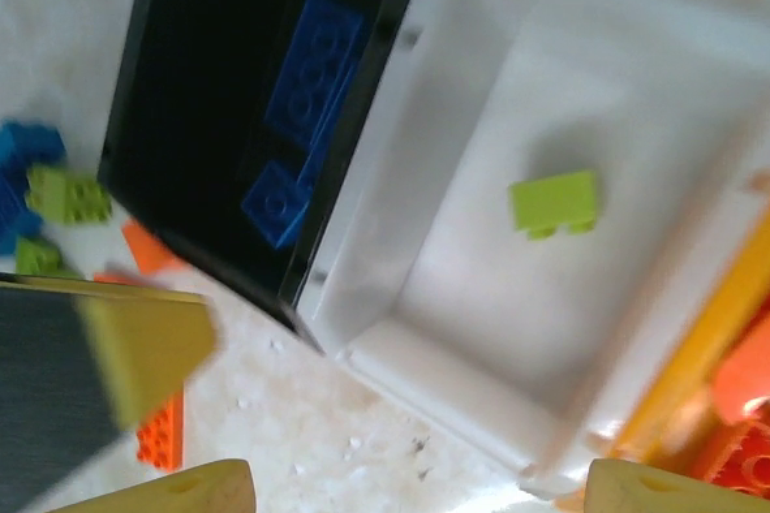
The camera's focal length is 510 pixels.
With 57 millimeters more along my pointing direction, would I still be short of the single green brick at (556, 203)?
yes
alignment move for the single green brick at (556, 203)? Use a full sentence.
The planar move that aligns the end effector with the single green brick at (556, 203) is 54 millimeters to the right and 17 millimeters up.
